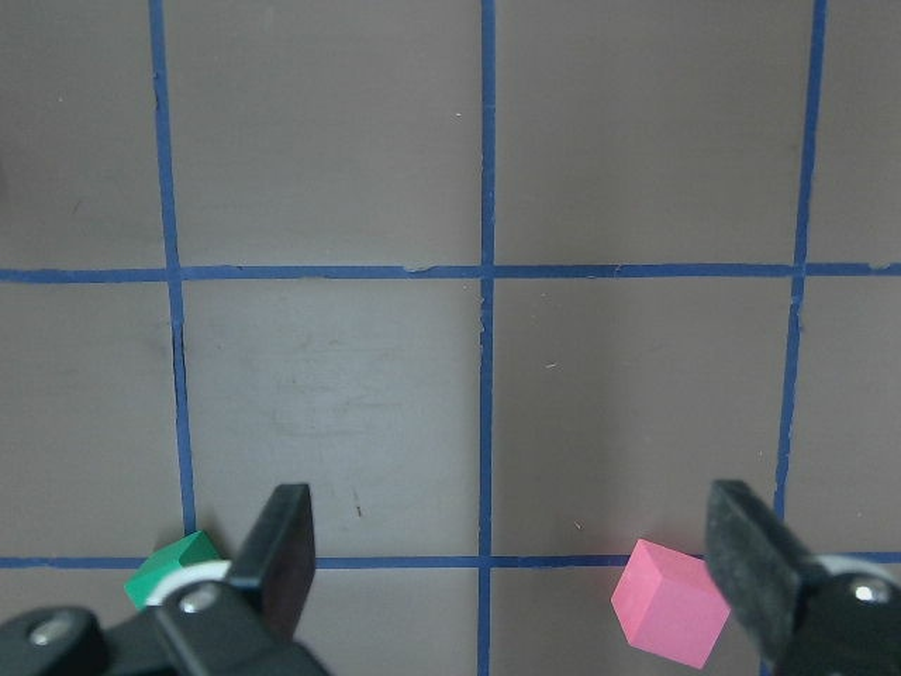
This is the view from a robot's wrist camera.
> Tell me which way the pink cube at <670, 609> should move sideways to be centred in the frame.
left
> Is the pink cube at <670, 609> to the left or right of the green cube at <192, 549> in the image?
right
